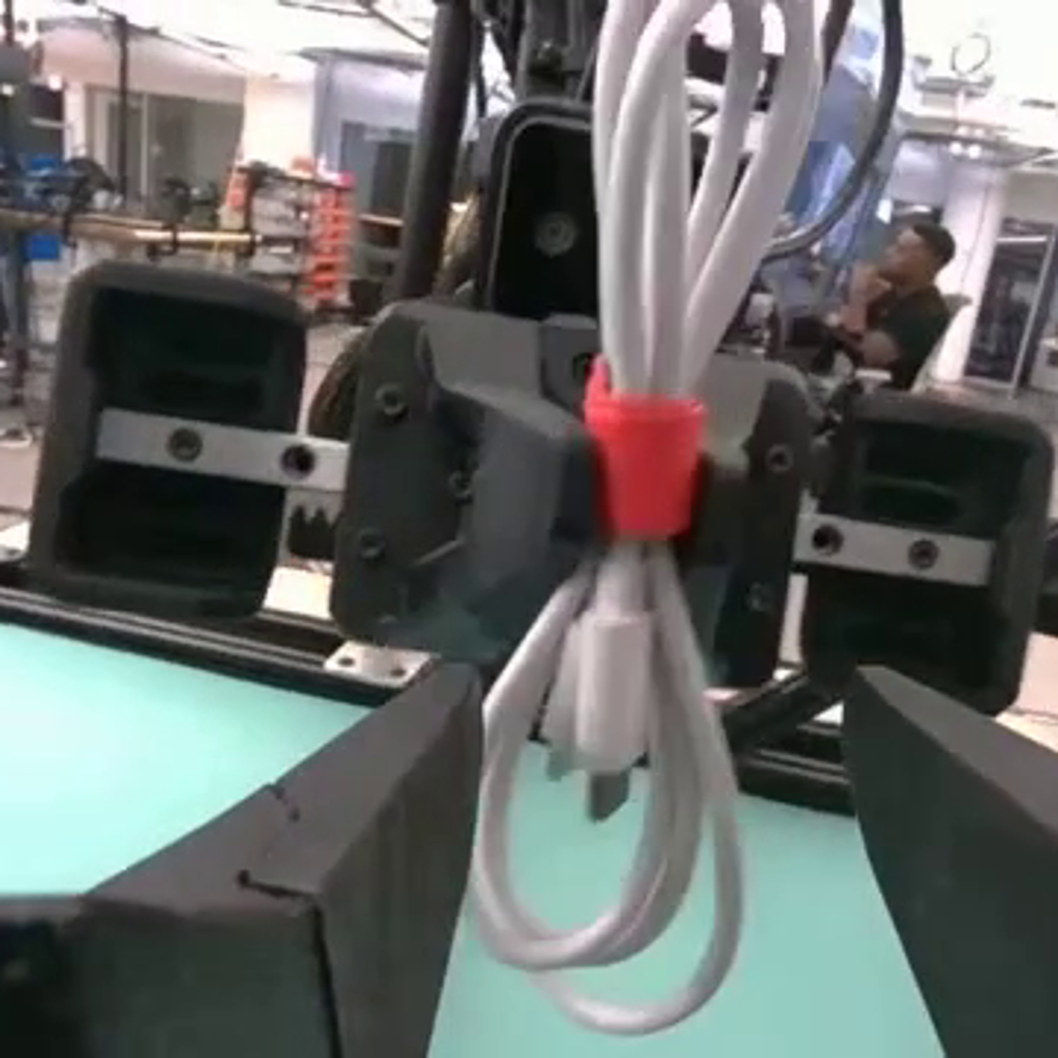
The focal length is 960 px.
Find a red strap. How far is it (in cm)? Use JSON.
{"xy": [648, 427], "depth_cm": 11.0}
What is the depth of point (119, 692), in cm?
56.4
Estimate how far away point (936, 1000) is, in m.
0.086
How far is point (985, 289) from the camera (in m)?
4.774
